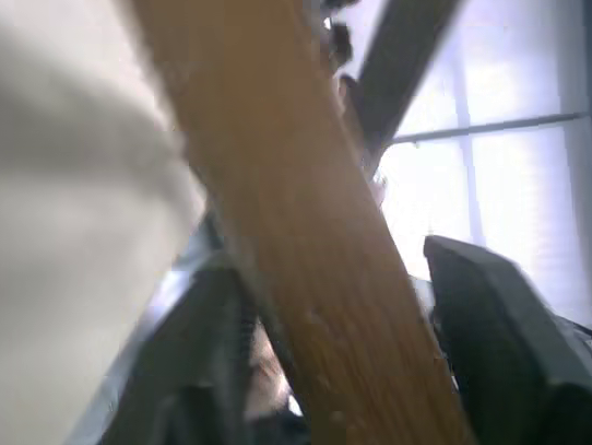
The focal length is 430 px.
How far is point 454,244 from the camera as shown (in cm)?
8.5

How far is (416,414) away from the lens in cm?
7.0

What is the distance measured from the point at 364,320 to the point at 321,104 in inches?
1.42

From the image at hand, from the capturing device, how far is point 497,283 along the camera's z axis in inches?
2.71

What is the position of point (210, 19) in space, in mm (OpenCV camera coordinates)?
(-14, -34, 71)

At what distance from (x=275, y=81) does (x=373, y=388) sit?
0.053 meters

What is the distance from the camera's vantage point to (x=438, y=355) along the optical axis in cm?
6.9

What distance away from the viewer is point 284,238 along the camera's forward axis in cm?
7.1

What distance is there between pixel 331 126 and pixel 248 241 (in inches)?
0.92

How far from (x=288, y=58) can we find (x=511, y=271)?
0.051 meters

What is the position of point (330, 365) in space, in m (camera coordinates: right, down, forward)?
(0.006, 0.024, 0.072)

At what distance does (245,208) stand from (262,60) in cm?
2.4

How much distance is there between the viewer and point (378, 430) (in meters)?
0.071

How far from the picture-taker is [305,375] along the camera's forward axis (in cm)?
7.3

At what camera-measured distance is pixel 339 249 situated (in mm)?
70

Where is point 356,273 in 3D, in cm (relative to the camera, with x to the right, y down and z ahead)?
(1.0, 0.8, 7.1)

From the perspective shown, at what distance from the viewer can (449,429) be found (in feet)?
0.225
